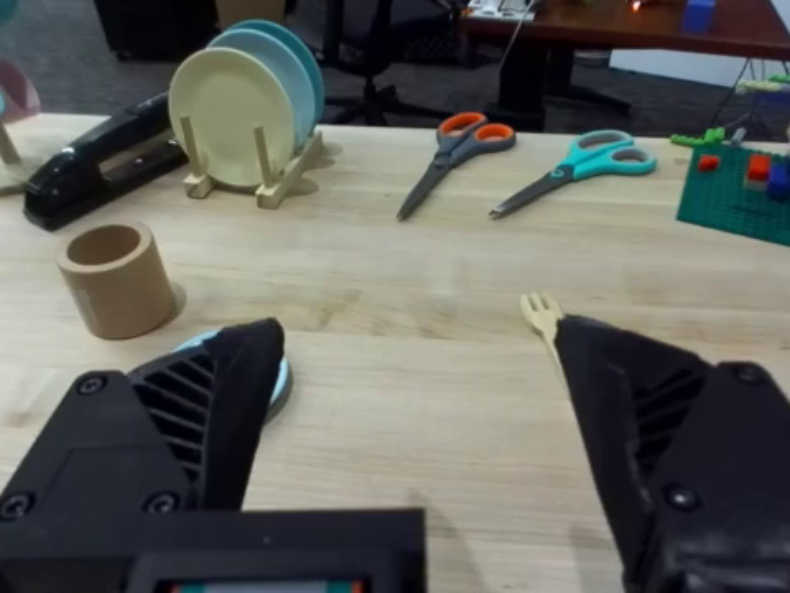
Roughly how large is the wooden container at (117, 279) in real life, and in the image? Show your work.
Real size: about 7.8 cm
Edges: (94, 228), (145, 333)
Size in pixels = sqrt((145 - 94)^2 + (333 - 228)^2) = 117 px
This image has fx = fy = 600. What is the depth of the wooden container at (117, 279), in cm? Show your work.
Distance from the camera = focal length * real size / size in pixels = 600 * 7.8 / 117 = 40.0 cm
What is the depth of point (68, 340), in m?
0.398
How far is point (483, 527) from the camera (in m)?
0.304
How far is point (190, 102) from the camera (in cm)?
50.2
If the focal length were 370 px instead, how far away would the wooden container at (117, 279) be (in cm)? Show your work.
Distance from the camera = focal length * real size / size in pixels = 370 * 7.8 / 117 = 24.7 cm
